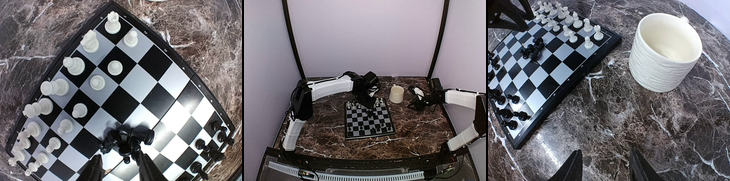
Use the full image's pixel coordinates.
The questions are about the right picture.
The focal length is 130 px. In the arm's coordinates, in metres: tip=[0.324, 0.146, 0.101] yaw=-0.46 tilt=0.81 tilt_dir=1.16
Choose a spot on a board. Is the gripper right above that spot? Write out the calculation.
Board: at (552, 80)
Going straight down, the gripper lands at: (609, 147)
Gap right in the picture ≈ -0.094 m
Gap up in the picture ≈ 0.104 m
Picture right, in the arm's axes = (cos(yaw), sin(yaw)) = (cos(-0.46), sin(-0.46)) = (0.896, -0.444)
Picture up, in the arm's axes = (-sin(yaw), cos(yaw)) = (0.444, 0.896)
Move = gap right × picture right + gap up × picture up = -0.094 × (0.896, -0.444) + 0.104 × (0.444, 0.896) = (-0.038, 0.135) m
New position = tip + move = (0.324, 0.146) + (-0.038, 0.135) = (0.286, 0.281) m
Distance to move = √((-0.038)² + 0.135²) = 0.140 m
Lined up (within 0.02 m)? 0.140 ≥ 0.02, so no
